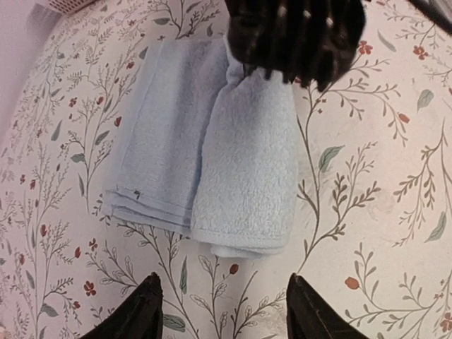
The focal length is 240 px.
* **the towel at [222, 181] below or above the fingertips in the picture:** above
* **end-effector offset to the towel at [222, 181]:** 0.2 cm left / 2.1 cm up / 5.6 cm forward
